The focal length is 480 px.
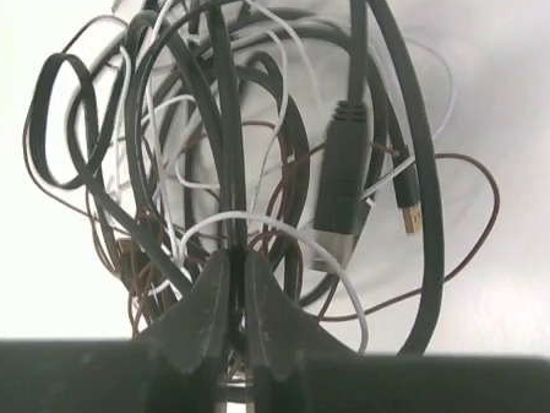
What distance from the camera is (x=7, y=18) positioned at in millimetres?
346

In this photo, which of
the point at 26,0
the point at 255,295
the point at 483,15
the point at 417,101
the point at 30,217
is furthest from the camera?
the point at 30,217

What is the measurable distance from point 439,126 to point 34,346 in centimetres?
21.5

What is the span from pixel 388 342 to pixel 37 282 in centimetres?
30.2

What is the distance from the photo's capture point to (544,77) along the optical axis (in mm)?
201

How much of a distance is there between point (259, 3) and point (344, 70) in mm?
57

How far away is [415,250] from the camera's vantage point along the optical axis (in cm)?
24.0

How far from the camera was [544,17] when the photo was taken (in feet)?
0.644

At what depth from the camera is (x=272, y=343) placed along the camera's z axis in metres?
0.078

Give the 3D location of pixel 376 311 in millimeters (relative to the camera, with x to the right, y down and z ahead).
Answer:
(54, 56, 257)

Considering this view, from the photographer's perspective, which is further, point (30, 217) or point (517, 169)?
point (30, 217)

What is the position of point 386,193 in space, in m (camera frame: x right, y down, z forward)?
(0.055, -0.007, 0.241)

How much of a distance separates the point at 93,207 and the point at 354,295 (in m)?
0.203

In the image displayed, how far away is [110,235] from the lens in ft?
0.873

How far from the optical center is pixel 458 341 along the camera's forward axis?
0.240 meters

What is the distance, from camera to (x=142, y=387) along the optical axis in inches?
1.35

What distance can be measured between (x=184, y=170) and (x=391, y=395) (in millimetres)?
252

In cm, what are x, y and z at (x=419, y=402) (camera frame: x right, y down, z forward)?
(0.9, 1.3, 3.2)

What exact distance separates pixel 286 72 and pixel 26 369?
225mm

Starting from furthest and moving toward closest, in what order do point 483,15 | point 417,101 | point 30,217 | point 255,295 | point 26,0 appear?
point 30,217 > point 26,0 > point 483,15 > point 417,101 > point 255,295

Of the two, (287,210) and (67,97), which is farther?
(67,97)

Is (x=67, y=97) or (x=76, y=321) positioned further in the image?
(x=76, y=321)

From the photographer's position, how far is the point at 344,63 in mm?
238
